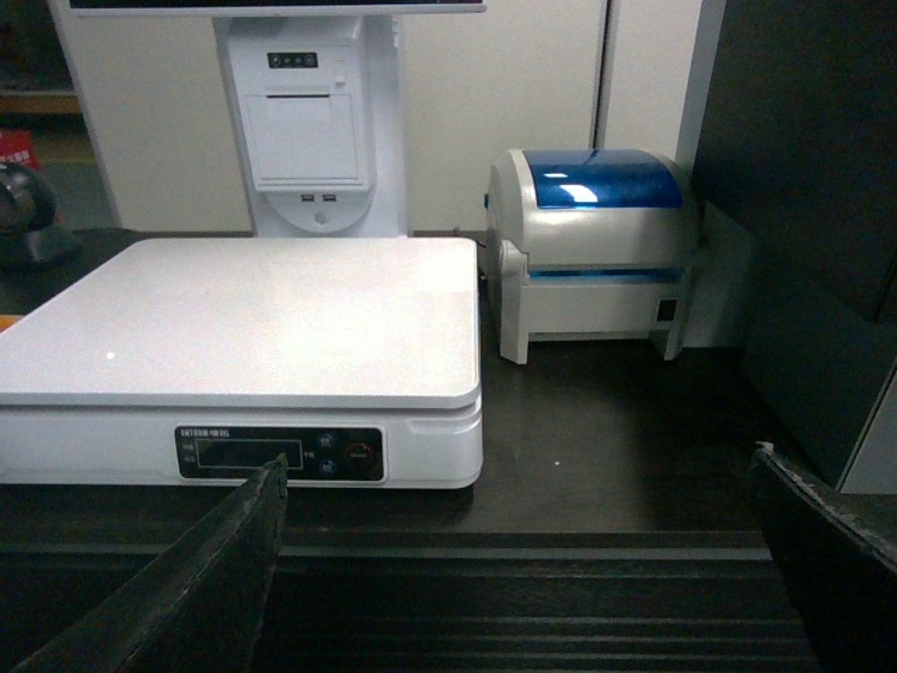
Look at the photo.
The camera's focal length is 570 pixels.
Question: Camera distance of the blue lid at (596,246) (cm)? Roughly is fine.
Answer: 48 centimetres.

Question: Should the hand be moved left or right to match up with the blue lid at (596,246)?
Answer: Right.

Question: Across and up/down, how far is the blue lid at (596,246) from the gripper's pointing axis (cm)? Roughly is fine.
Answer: 10 centimetres to the right; 10 centimetres down.

